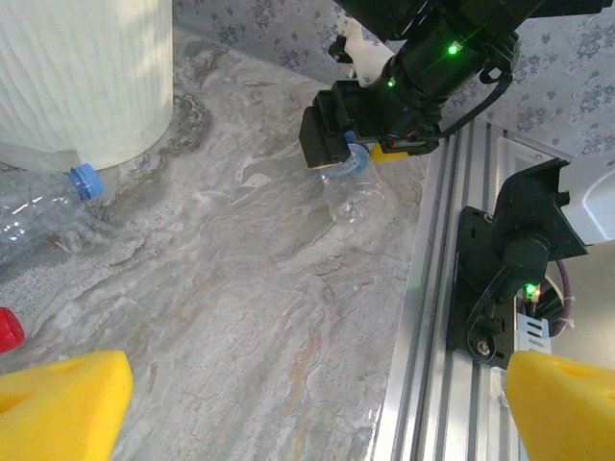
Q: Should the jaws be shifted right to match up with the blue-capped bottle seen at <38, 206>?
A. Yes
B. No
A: B.
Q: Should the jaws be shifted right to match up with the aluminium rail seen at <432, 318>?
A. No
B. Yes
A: B.
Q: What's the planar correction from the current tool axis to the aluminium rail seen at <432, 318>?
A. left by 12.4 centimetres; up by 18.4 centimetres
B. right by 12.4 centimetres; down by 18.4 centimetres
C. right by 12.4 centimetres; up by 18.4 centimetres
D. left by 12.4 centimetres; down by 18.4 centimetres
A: B.
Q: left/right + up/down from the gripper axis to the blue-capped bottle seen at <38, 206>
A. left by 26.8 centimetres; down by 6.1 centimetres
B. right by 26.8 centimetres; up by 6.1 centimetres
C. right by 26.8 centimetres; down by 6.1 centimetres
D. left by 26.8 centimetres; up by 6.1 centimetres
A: A.
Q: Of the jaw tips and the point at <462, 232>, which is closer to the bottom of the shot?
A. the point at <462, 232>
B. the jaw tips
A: B.
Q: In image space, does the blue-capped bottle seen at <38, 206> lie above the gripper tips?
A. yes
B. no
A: A.
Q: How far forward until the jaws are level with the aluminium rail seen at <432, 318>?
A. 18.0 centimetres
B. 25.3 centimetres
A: B.
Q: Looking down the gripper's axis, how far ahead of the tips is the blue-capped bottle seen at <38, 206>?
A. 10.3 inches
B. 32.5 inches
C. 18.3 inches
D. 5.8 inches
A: A.
